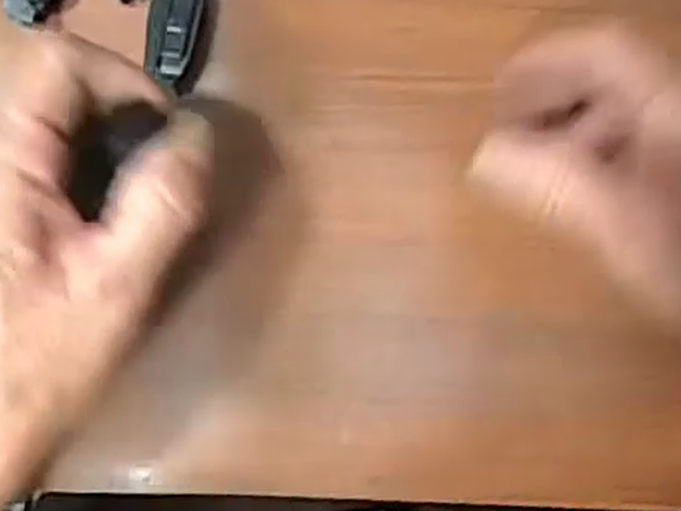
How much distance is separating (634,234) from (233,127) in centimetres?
15.0

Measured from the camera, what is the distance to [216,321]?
344mm

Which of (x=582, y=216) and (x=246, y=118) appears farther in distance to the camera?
(x=246, y=118)

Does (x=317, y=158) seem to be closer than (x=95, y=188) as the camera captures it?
No

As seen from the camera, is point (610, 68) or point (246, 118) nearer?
point (610, 68)

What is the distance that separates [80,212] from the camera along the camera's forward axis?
0.255 metres

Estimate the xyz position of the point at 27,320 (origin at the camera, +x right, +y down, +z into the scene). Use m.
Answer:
(-0.078, 0.016, 0.237)

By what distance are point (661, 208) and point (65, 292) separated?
0.166 m

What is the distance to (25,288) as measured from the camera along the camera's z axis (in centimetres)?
23.7

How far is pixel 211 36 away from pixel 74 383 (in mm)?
154

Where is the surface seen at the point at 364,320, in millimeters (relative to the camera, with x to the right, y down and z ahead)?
(9, 22, 342)

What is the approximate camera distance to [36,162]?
0.241 m

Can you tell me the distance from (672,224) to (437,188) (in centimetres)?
9.0

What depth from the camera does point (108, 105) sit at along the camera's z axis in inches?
10.05

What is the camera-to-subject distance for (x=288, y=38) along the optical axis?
349 millimetres

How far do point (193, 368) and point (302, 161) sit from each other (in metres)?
0.085

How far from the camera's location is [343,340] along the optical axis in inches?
13.52

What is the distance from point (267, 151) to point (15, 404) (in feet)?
0.461

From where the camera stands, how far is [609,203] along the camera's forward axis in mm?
277

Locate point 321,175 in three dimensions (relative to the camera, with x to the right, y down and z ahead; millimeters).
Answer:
(-7, -30, 343)

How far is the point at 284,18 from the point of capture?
0.350 m
